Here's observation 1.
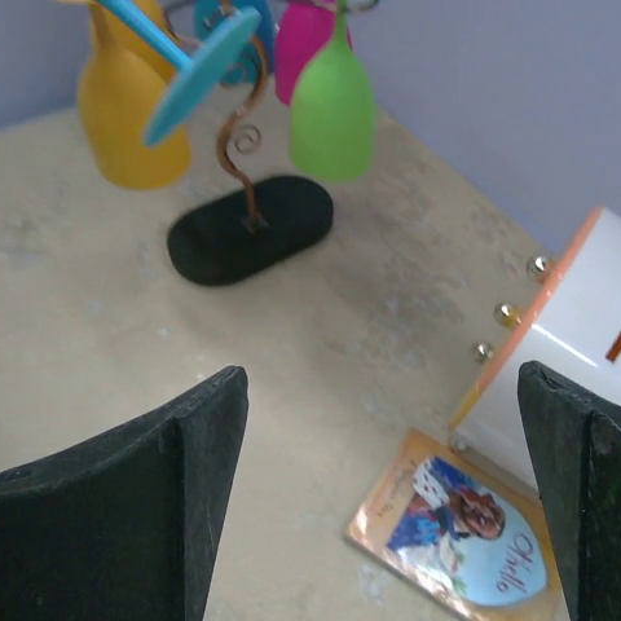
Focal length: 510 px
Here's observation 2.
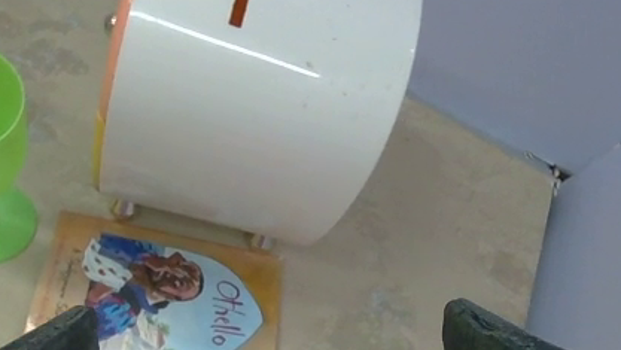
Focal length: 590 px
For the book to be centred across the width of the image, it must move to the right.
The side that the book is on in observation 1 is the right.
